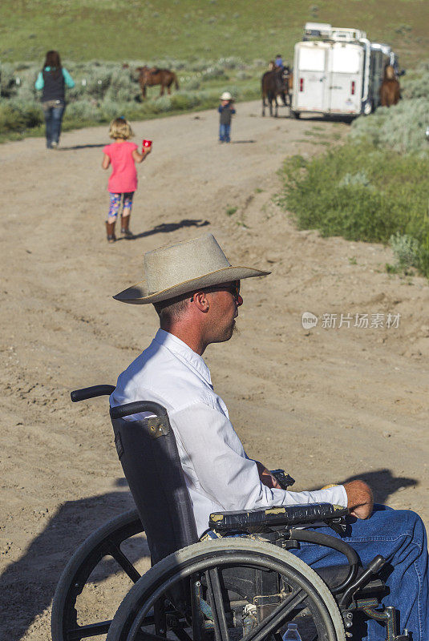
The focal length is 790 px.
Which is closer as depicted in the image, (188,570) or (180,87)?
(188,570)

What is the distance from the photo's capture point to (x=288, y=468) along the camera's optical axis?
206 inches

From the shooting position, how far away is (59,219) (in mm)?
12078

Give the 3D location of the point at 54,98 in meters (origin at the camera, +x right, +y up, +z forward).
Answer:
(-3.35, 4.67, 16.53)

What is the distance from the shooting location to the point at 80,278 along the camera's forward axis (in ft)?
31.2

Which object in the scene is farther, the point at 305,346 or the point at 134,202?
the point at 134,202

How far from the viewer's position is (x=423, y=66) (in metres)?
47.9

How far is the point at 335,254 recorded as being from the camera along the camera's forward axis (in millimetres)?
10219

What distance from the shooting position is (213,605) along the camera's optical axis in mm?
2566

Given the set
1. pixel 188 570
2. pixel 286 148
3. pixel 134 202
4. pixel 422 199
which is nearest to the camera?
pixel 188 570

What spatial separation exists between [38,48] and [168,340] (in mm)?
66759

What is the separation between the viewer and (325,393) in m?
6.65

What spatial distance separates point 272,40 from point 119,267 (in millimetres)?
63356

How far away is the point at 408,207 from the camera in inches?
436

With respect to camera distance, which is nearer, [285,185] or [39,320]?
[39,320]

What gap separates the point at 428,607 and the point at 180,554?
0.98m

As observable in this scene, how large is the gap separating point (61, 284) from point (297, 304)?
9.11ft

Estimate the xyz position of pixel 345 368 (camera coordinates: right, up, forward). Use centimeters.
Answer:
(119, -44, 720)

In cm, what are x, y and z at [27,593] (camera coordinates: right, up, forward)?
(-89, -130, 375)

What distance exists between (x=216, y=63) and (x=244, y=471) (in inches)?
2153

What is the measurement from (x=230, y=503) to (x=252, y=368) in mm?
4513

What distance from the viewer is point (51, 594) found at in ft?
12.3

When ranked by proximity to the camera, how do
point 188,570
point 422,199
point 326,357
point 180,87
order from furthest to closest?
point 180,87, point 422,199, point 326,357, point 188,570
